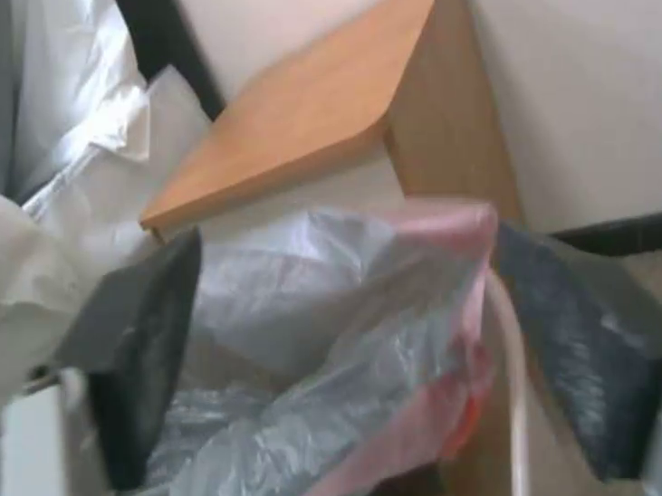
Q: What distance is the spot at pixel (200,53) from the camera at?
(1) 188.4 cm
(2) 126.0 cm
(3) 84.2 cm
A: (3) 84.2 cm
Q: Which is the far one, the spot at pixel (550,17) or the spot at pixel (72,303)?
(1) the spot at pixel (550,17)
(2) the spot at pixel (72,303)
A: (1) the spot at pixel (550,17)
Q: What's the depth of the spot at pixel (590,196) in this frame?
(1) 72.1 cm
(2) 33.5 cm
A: (1) 72.1 cm
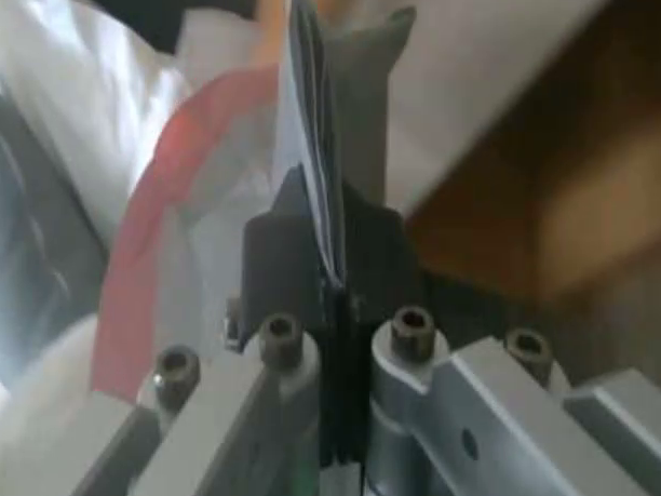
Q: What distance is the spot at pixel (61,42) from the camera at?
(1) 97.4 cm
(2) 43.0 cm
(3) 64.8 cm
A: (3) 64.8 cm
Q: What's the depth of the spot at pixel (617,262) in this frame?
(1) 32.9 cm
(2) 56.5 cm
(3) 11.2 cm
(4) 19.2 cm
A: (2) 56.5 cm
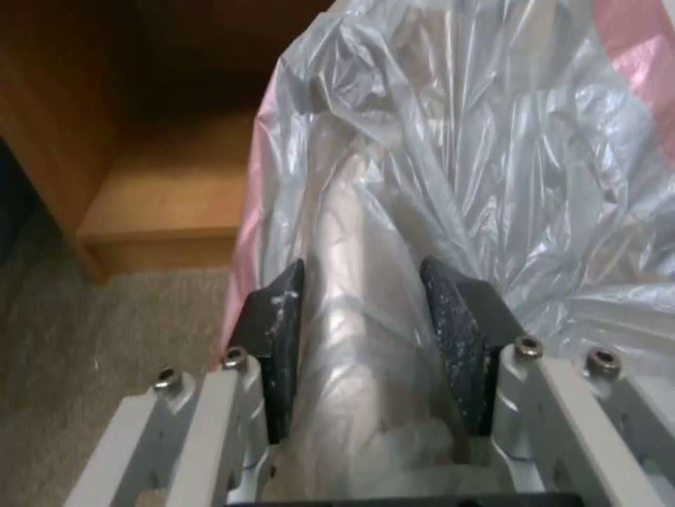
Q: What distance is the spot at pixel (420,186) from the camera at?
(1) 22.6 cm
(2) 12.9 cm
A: (2) 12.9 cm
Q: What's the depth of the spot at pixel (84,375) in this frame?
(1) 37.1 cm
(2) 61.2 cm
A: (1) 37.1 cm
